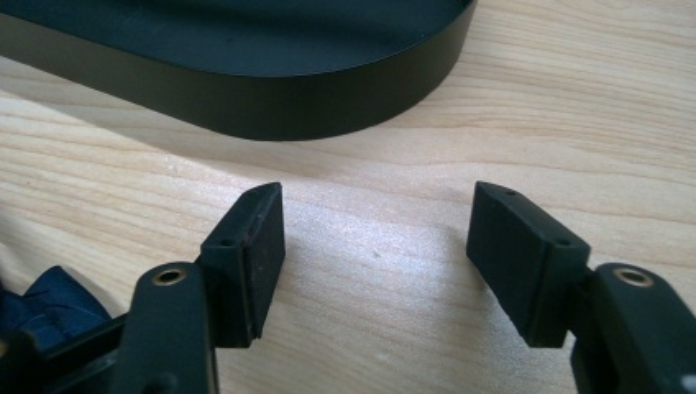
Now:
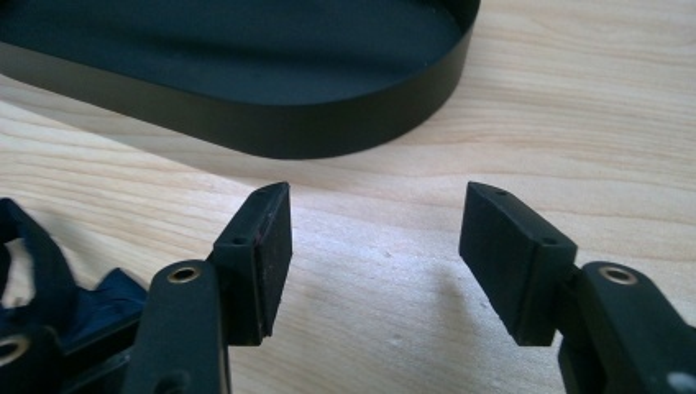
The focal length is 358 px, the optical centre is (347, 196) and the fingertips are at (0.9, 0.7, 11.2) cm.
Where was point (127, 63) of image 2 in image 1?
[76, 19]
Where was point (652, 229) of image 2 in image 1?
[665, 230]
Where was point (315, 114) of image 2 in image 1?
[296, 89]
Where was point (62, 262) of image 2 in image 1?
out of view
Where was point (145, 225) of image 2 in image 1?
[93, 214]
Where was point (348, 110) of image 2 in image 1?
[335, 86]
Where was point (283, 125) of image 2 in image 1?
[257, 101]
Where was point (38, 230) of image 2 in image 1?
out of view
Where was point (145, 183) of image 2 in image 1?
[94, 163]
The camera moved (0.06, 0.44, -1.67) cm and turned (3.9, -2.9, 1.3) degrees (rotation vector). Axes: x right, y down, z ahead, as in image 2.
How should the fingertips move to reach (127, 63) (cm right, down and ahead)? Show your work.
Match in image 1: (76, 19)
Lens distortion: small
With the camera's turn undone = (76, 19) rotated by (-3.9, 2.9, -1.3) degrees = (107, 59)
Disparity in x = 107 - 127 = -20 px
Pixels from centre = 107 - 347 = -240 px
Depth = (focal length × move right - pixels from centre × move ahead) / disparity = (358 × 0.06 - (-240) × (-1.67)) / (-20) = (21.48 - 400.8) / (-20) = -379.32 / (-20) = 19.0 cm
Right of the camera ≈ -11.8 cm
Down from the camera ≈ -7.2 cm
Offset = (right, down, depth) - fingertips = (-11.8, -7.2, 19.0) - (0.9, 0.7, 11.2) = (-12.7, -7.9, 7.8) cm
Between the fingers? no
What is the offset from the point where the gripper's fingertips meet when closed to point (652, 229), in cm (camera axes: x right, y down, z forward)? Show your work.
Match in image 1: (665, 230)
Lens distortion: small
With the camera's turn undone = (665, 230) rotated by (-3.9, 2.9, -1.3) degrees = (703, 249)
Disparity in x = 703 - 652 = 51 px
Pixels from centre = 703 - 347 = 356 px
Depth = (focal length × move right - pixels from centre × move ahead) / disparity = (358 × 0.06 - 356 × (-1.67)) / 51 = (21.48 - (-594.52)) / 51 = 616 / 51 = 12.1 cm
Right of the camera = (x - centre x) × depth / focal length = (652 - 347) × 12.1 / 358 = 10.3 cm
Down from the camera = (y - centre y) × depth / focal length = (229 - 196) × 12.1 / 358 = 1.1 cm
Offset = (right, down, depth) - fingertips = (10.3, 1.1, 12.1) - (0.9, 0.7, 11.2) = (9.4, 0.4, 0.9) cm
Between the fingers? no
